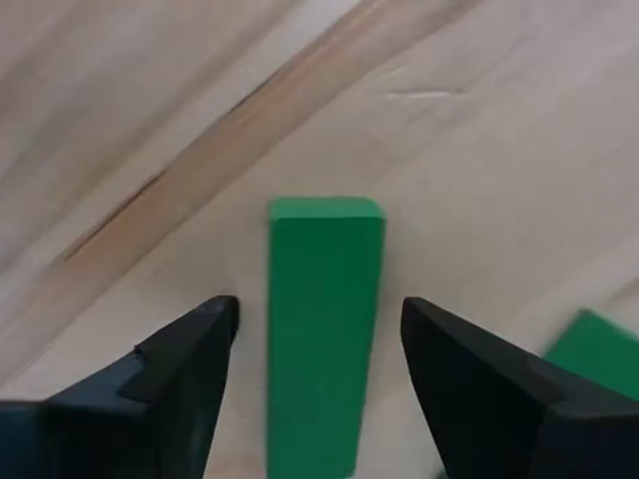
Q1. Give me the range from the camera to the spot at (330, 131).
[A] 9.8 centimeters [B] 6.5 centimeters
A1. [A]

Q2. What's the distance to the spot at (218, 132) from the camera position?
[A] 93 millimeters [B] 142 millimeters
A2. [A]

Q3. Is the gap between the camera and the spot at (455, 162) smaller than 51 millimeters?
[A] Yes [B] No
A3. [B]

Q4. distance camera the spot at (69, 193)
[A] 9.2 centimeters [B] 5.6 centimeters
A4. [A]

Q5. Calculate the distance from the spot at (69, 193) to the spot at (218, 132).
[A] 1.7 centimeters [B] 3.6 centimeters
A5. [B]

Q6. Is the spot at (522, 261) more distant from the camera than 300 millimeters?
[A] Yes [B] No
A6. [B]

